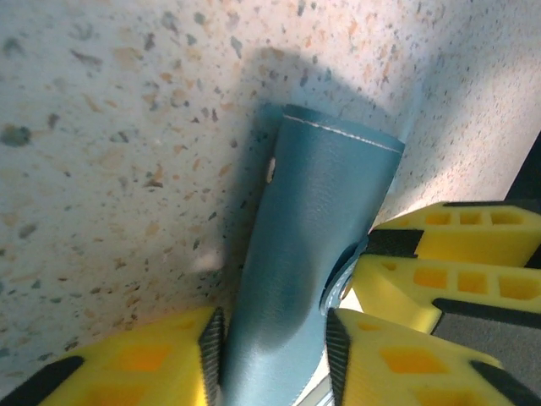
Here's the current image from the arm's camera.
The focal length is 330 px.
Question: dist the spot at <488, 257> to the spot at <228, 308>, in centimetres?
Answer: 10.0 cm

Question: dist the spot at <233, 141> to the spot at <54, 357>, in centimetres?
Answer: 6.1 cm

Question: dist the spot at <314, 43> to the spot at <405, 309>, in centimetres?
Answer: 8.2 cm

Question: How far does the spot at <314, 43> lie from the point of view of this shot, in centimetres?
Answer: 8.2 cm

Question: So is the spot at <233, 141> further from the camera than 20 cm, would you say? Return a boolean.
Answer: False

Question: What's the camera depth reading for the spot at <80, 345>, in centimetres?
Answer: 7.2 cm

Question: From the camera's point of view, is the spot at <488, 257> or the spot at <405, 309> farther away?
Answer: The spot at <488, 257>

Question: depth check: the spot at <228, 308> beyond the spot at <54, 357>? Return a boolean.
Answer: True

